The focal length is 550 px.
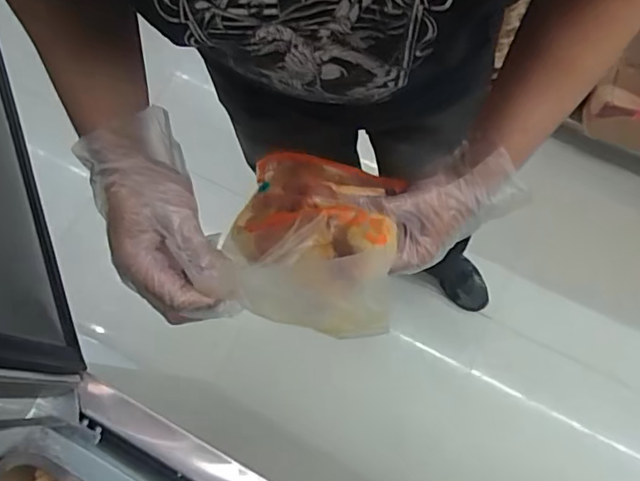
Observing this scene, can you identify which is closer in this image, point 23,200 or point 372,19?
point 372,19

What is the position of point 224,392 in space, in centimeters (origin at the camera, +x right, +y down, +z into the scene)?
(-26.8, 42.7, 155.6)

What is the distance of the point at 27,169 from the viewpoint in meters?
0.647

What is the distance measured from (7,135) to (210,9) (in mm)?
392

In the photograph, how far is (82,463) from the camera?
1.663ft

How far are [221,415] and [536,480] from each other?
107.9 cm

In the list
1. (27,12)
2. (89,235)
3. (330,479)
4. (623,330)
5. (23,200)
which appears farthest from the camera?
(623,330)

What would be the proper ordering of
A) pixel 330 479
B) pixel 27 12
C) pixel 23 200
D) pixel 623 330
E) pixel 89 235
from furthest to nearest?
pixel 623 330, pixel 330 479, pixel 89 235, pixel 23 200, pixel 27 12

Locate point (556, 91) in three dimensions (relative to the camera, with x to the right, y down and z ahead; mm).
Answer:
(209, -132, 489)

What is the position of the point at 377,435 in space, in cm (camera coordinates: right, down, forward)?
(19.0, 64.0, 181.4)

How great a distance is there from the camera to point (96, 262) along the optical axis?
1.383 metres

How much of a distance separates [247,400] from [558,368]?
1.023 m

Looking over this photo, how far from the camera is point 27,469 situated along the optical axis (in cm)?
49.5

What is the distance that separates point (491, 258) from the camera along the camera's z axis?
185.0 cm

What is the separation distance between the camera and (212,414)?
4.895ft

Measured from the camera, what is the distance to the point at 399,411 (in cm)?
189.6

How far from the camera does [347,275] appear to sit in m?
0.471

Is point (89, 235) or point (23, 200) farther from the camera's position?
point (89, 235)

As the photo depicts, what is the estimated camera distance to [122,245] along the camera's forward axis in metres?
0.415

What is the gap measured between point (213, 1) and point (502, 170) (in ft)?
1.008

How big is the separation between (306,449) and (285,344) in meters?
0.333

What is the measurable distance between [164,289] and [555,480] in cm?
183.4

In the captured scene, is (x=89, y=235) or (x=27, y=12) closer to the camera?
(x=27, y=12)
